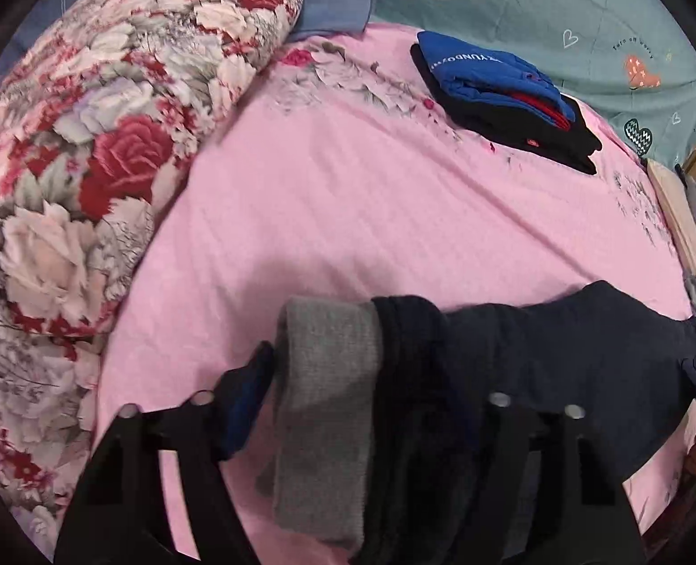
By what amount is pixel 347,214 deeper than pixel 286,397?
a: 96 mm
b: 51 mm
a: 96 mm
What is the depth value of pixel 396,356?
a: 571 mm
b: 180 mm
c: 101 mm
d: 321 mm
c: 101 mm
Looking at this photo, is pixel 278,208 farther from the camera than pixel 387,329?
a: No
b: Yes
b: Yes
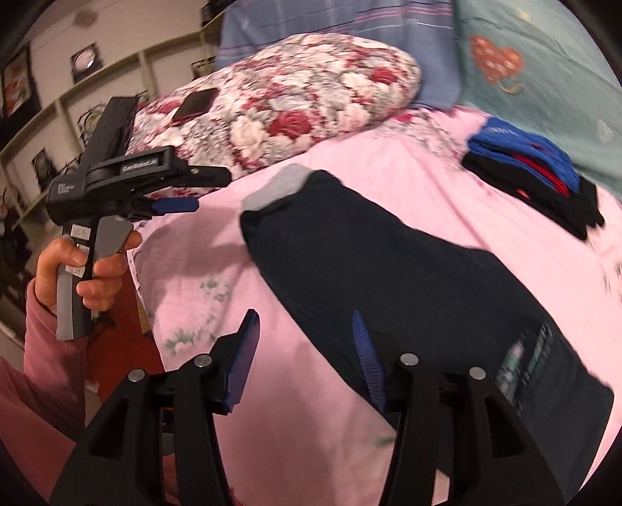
By what amount is pixel 467,86 deeper than pixel 260,206?
a: 114 mm
b: 185 mm
b: 185 mm
What is the depth value of pixel 389,447?
a: 64 mm
b: 177 mm
c: 107 mm
d: 39 mm
c: 107 mm
Looking at this photo, is pixel 443,283 farther from the camera than pixel 344,256?
a: Yes
b: No
b: No
